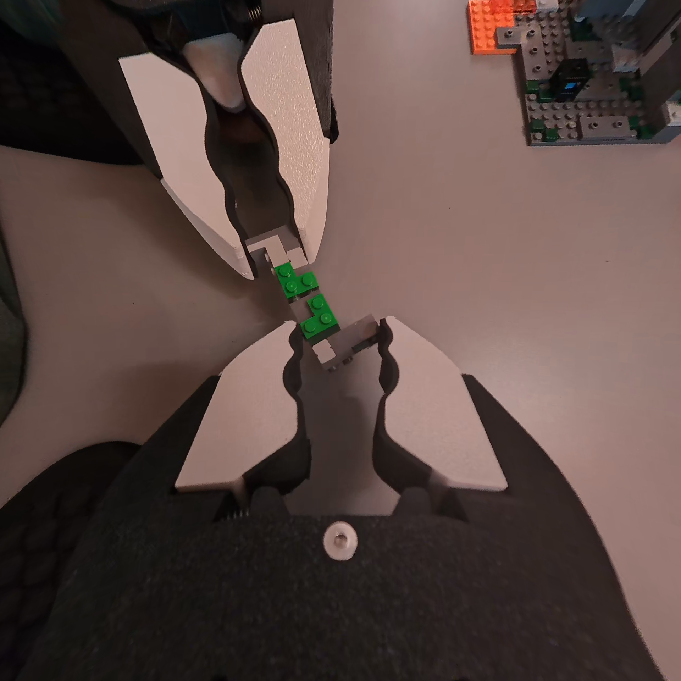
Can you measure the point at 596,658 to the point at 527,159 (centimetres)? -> roughly 25.3cm
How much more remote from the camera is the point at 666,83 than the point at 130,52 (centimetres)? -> roughly 7.9cm
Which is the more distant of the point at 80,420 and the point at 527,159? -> the point at 527,159
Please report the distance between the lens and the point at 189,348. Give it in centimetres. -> roughly 18.0cm
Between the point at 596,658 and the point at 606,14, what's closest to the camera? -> the point at 596,658
